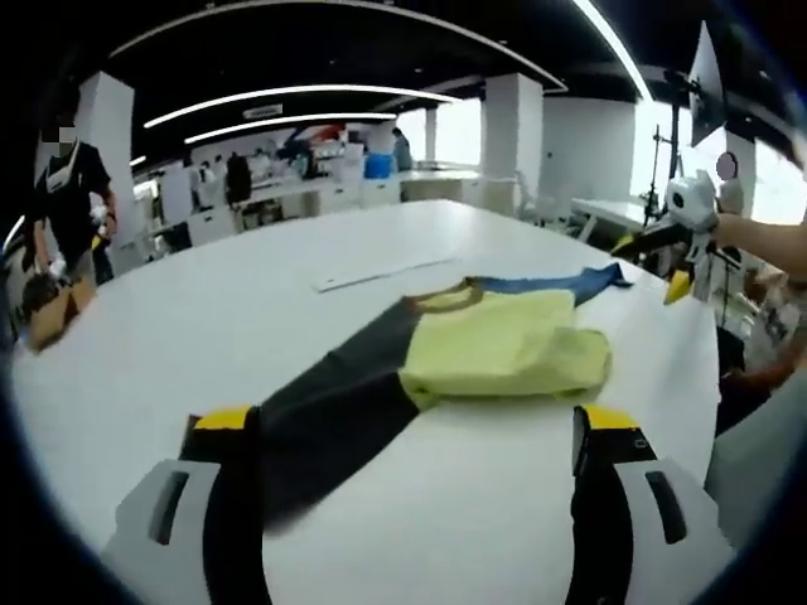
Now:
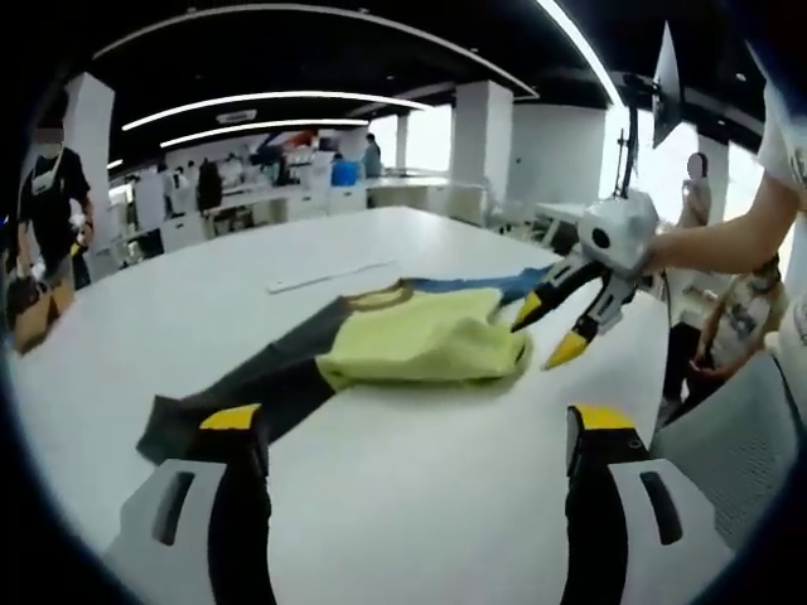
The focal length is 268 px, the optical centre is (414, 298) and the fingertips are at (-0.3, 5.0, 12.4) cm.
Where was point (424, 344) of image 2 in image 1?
[517, 355]
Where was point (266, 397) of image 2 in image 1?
[339, 417]
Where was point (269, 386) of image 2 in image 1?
[340, 404]
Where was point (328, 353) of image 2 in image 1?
[405, 365]
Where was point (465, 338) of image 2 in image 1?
[560, 347]
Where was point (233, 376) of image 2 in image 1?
[289, 392]
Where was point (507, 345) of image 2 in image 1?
[595, 354]
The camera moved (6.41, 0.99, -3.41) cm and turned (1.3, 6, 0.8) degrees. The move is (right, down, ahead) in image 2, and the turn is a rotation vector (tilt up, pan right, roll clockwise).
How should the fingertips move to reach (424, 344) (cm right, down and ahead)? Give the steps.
Match in image 1: (517, 355)
Lens distortion: too large to triangulate
Estimated depth ~ 27.2 cm
Right of the camera = (x - centre x) * depth / focal length = (424 - 414) * 27.2 / 268 = 1.0 cm
Down from the camera = (y - centre y) * depth / focal length = (344 - 298) * 27.2 / 268 = 4.7 cm
From the fingertips = (right, down, depth) - fingertips = (1.0, 4.7, 27.2) - (-0.3, 5.0, 12.4) = (1.3, -0.3, 14.8) cm
Is that point where the fingertips would close? no
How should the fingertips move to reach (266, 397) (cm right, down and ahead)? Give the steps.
Match in image 1: (339, 417)
Lens distortion: too large to triangulate
Estimated depth ~ 23.0 cm
Right of the camera ~ -15.0 cm
Down from the camera ~ 10.1 cm
From the fingertips = (right, down, depth) - fingertips = (-15.0, 10.1, 23.0) - (-0.3, 5.0, 12.4) = (-14.7, 5.1, 10.6) cm
Is that point where the fingertips would close? no
